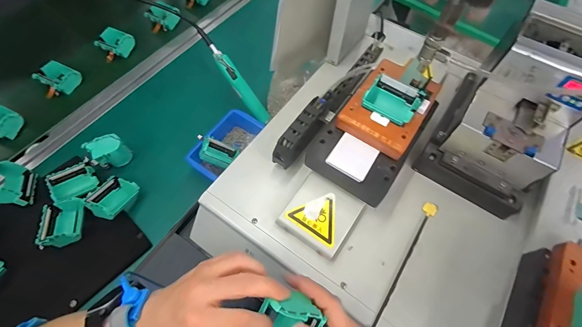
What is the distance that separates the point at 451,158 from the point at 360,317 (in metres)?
0.254

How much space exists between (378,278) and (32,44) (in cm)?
115.0

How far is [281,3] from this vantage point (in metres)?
0.493

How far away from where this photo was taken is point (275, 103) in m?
0.635

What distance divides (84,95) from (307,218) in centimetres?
61.4

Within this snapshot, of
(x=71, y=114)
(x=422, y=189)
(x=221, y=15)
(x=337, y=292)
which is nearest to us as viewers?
(x=337, y=292)

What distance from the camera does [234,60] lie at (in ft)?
3.297

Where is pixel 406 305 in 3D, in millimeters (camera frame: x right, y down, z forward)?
(150, 185, 386)

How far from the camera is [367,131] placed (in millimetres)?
399

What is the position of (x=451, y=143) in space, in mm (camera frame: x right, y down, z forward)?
(235, -29, 435)

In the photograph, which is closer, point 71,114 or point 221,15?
point 71,114

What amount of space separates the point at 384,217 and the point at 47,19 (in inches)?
43.17

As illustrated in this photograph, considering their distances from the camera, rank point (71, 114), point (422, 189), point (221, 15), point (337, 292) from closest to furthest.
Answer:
point (337, 292), point (422, 189), point (71, 114), point (221, 15)

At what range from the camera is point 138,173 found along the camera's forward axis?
1.919 ft

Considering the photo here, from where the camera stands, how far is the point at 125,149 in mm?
583

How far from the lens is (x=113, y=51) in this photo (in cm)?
70.6

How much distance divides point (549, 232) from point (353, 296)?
0.919 ft

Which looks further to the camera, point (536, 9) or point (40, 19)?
point (40, 19)

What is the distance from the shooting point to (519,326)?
32.1 cm

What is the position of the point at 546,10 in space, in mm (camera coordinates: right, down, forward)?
(340, -204, 394)

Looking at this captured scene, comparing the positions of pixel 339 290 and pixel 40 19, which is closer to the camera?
pixel 339 290

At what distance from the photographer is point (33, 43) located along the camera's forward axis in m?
0.899

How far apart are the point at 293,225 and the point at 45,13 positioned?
3.290ft
